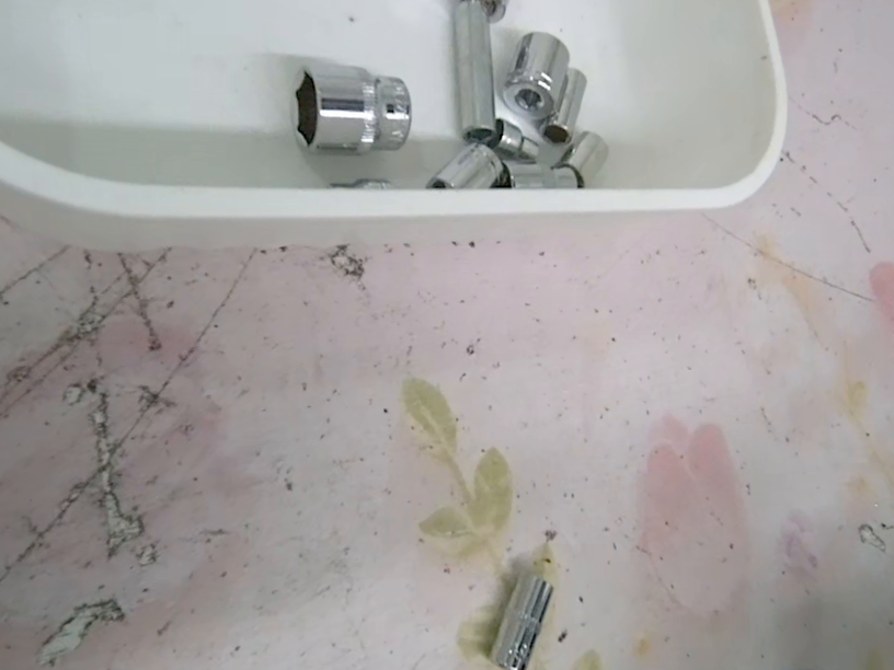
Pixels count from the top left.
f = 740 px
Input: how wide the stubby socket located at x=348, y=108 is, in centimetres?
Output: About 3.3cm, judging by the image.
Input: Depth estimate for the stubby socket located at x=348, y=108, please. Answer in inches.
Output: Somewhere near 8.4in.
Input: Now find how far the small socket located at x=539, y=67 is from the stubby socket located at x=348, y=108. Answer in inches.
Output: Approximately 3.0in.
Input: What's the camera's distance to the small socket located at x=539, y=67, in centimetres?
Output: Maybe 25.7cm.
